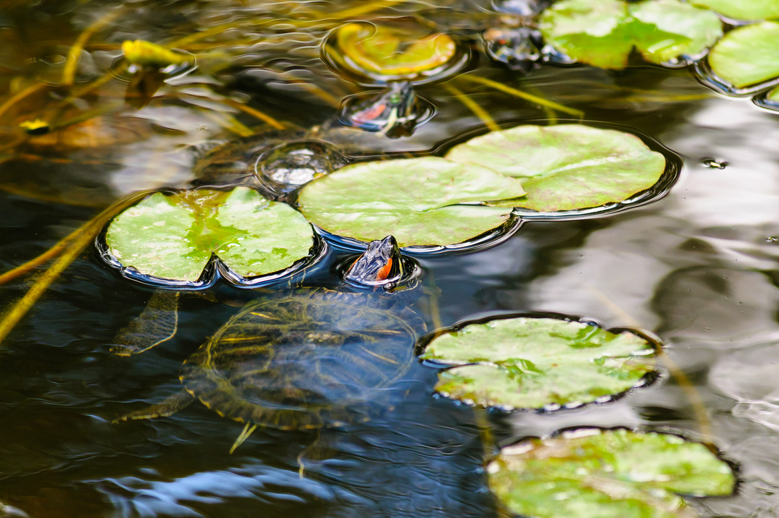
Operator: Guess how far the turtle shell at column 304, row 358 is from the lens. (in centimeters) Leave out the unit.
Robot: 52.6
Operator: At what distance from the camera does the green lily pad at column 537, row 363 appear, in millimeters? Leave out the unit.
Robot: 490
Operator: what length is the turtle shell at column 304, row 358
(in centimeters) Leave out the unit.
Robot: 17.0
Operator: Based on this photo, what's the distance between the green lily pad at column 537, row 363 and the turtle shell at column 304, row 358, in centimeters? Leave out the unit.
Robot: 15.9
